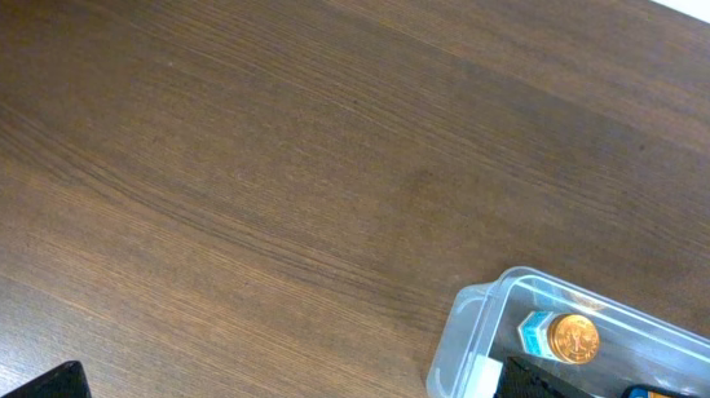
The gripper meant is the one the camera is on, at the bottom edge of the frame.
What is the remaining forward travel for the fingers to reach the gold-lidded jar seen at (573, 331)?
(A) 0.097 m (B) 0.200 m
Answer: B
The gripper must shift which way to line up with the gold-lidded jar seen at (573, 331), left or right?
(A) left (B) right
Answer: B
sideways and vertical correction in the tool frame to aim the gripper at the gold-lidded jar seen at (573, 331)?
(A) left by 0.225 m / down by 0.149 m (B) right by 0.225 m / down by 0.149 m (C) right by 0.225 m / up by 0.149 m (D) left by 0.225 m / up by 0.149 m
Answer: B
